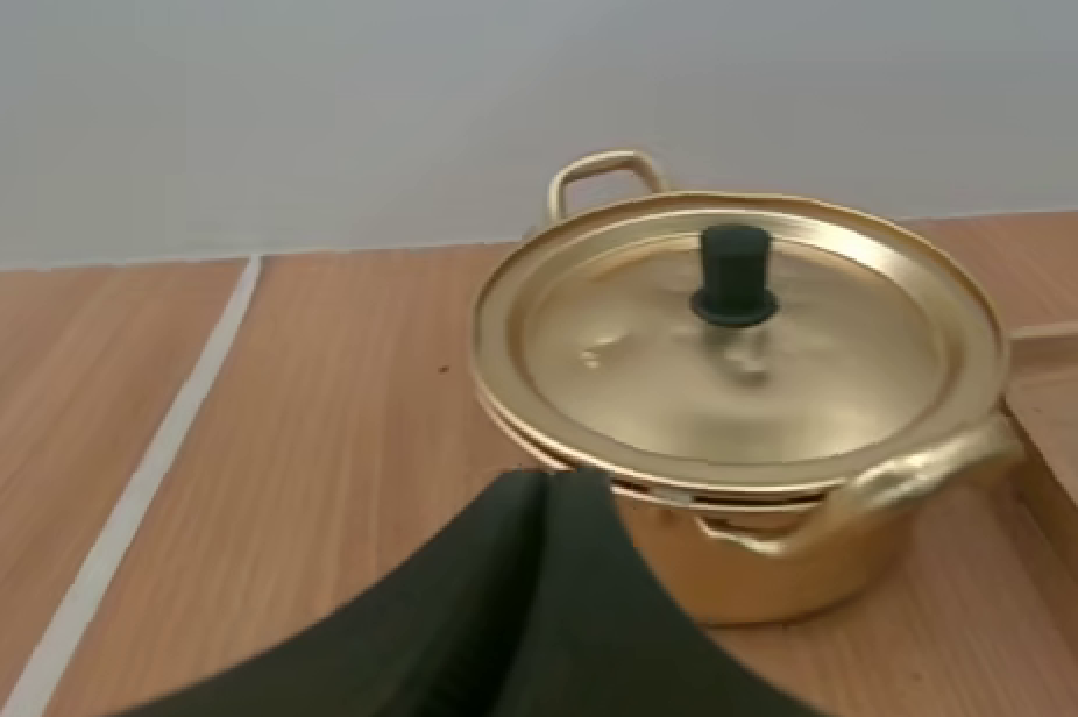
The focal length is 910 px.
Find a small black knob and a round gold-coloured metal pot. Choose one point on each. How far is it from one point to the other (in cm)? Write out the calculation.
Small black knob: pixel (734, 299), depth ~ 27.8 cm
Round gold-coloured metal pot: pixel (776, 427), depth ~ 24.5 cm
Gap in the image plane ~ 3.5 cm
Depth gap = 27.8 - 24.5 = 3.3 cm
Distance = sqrt(gap in the image plane**2 + depth gap**2) = sqrt(3.5**2 + 3.3**2) = 4.8 cm
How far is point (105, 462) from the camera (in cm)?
34.6
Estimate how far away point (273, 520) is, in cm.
31.8
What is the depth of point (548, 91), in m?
0.456
